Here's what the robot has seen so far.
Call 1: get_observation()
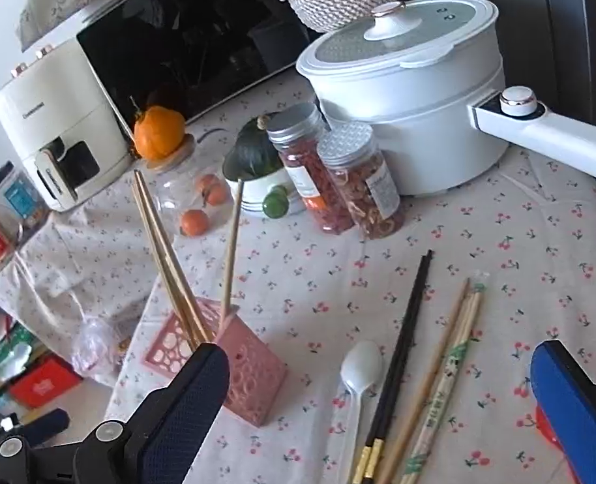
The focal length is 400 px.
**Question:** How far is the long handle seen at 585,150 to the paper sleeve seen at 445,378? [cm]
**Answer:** 21.7 cm.

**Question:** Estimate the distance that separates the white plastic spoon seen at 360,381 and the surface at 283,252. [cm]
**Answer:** 21.4 cm.

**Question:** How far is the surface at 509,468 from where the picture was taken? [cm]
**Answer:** 21.7 cm.

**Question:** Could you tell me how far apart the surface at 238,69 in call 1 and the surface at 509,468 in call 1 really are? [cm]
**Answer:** 64.5 cm.

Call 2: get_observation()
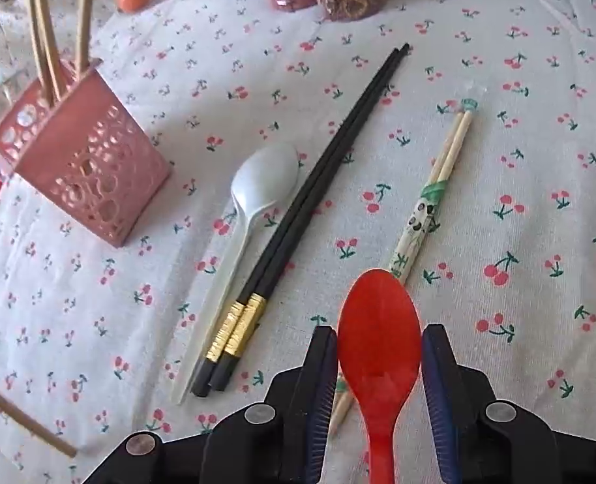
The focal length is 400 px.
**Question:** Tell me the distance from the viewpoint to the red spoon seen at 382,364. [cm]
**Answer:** 11.1 cm.

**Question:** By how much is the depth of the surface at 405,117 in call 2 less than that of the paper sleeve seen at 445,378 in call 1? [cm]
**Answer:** 6.1 cm.

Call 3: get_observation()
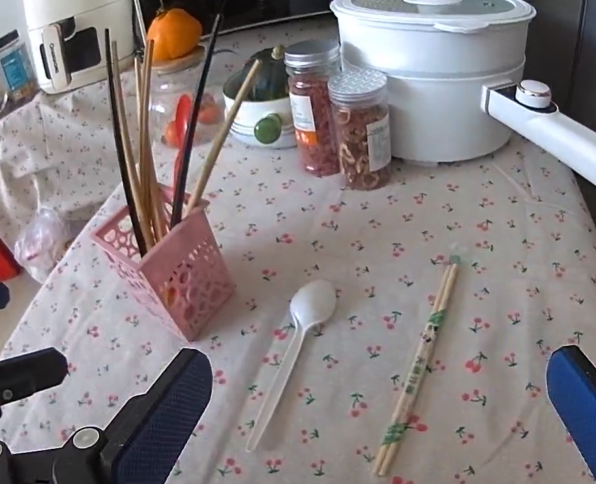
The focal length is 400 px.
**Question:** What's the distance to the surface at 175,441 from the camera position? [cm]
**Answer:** 9.1 cm.

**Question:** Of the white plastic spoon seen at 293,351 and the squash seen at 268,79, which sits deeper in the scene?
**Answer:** The squash.

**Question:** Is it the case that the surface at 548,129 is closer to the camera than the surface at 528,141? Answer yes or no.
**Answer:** Yes.

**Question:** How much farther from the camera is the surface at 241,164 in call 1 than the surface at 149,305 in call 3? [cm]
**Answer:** 20.7 cm.

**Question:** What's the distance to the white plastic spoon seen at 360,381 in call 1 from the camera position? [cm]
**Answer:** 31.4 cm.

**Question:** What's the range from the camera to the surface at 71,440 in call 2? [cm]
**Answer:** 19.9 cm.

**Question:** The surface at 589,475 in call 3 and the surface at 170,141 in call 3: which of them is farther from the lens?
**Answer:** The surface at 170,141 in call 3.

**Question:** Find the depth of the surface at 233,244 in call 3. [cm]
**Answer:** 40.2 cm.

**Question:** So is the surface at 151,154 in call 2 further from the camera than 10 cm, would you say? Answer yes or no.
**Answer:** Yes.

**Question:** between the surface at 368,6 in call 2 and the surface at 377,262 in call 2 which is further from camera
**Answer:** The surface at 368,6 in call 2.

